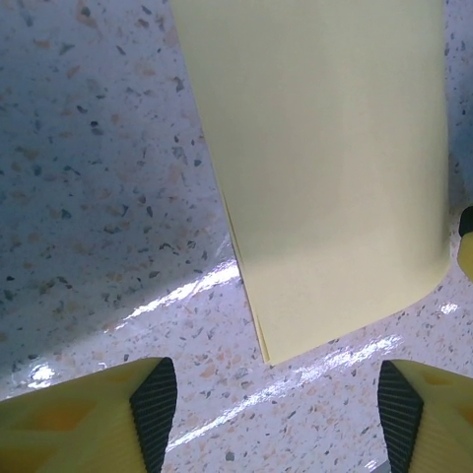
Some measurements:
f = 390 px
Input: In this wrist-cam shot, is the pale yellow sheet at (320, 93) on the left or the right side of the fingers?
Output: Right, as far as I can tell.
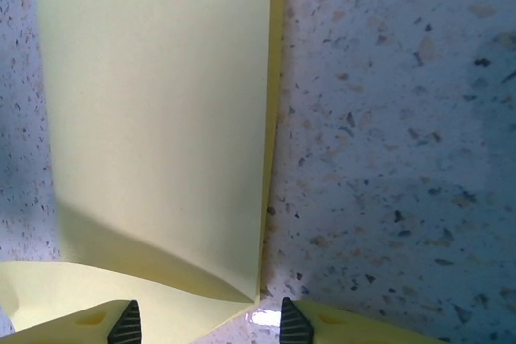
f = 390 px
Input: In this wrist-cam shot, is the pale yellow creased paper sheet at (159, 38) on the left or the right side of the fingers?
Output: Left, as far as I can tell.
